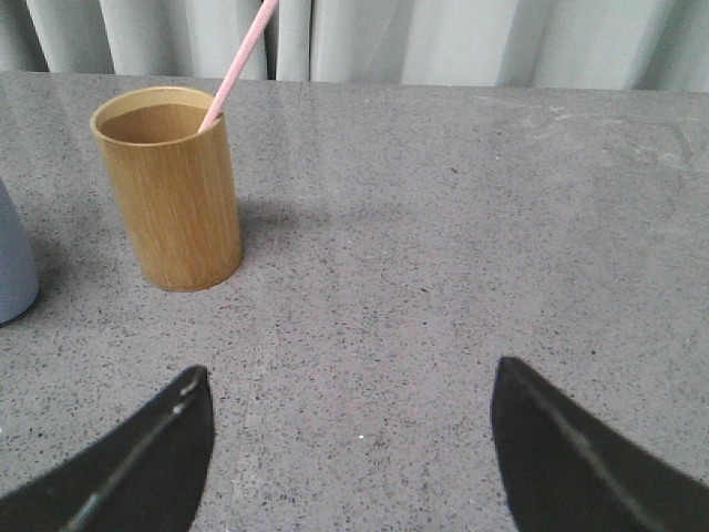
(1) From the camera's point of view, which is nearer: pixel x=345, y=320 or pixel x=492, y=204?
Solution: pixel x=345, y=320
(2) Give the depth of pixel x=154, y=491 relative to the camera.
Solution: 0.08 m
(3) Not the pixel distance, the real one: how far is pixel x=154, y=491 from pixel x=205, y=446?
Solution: 0.02 m
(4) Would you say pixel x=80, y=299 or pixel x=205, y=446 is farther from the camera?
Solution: pixel x=80, y=299
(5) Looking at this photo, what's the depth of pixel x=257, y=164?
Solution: 0.55 m
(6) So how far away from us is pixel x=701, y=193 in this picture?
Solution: 0.53 m
